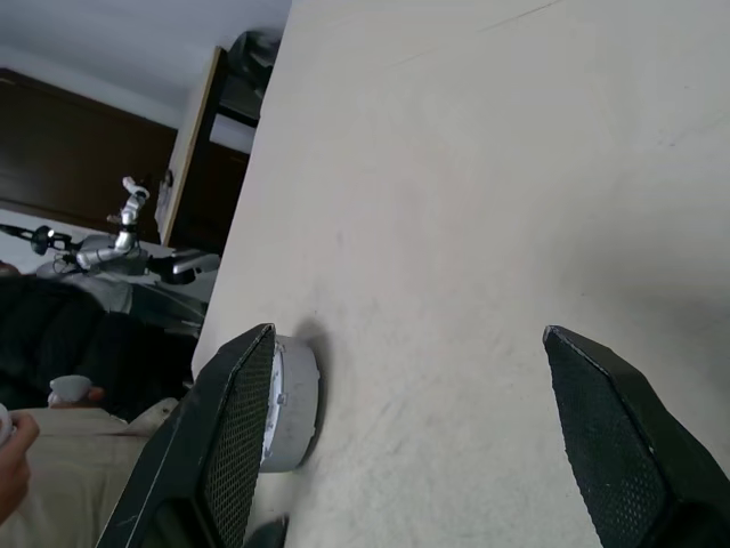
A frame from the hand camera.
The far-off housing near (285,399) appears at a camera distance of 268 millimeters.
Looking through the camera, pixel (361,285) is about 269 millimeters away.
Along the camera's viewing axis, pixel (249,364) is 87 millimeters out.
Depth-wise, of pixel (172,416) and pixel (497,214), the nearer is pixel (172,416).
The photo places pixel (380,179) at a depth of 288 millimeters.
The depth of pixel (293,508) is 274 millimeters.
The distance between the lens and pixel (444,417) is 183 millimeters.
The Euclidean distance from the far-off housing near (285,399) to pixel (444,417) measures 117 millimeters.
